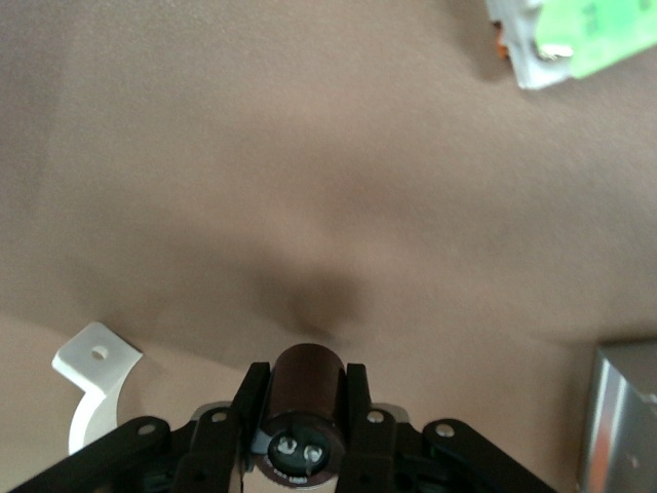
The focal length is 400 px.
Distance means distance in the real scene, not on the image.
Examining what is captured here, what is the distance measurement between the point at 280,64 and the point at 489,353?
0.455ft

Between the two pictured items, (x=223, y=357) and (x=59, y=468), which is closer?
(x=59, y=468)

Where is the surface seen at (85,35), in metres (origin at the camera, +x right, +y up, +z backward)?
(-0.078, 0.068, -0.125)

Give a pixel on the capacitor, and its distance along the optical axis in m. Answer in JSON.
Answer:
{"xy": [304, 395], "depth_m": 0.130}

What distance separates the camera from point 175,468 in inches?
4.15

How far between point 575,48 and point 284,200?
0.095 metres

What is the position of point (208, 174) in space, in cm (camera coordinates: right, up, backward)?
(-4.4, 2.7, -14.2)

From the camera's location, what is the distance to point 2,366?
7.19 inches

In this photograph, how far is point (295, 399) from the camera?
128 millimetres

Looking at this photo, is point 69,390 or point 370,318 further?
point 69,390

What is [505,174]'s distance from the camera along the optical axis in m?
0.137

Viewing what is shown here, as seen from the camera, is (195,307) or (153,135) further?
(195,307)

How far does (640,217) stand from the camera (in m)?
0.141

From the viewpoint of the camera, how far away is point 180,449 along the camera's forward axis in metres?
0.110

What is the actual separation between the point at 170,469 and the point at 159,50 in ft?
0.409

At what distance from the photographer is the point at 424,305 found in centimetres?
15.9

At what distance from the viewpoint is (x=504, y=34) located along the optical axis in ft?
0.360

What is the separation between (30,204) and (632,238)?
0.225m
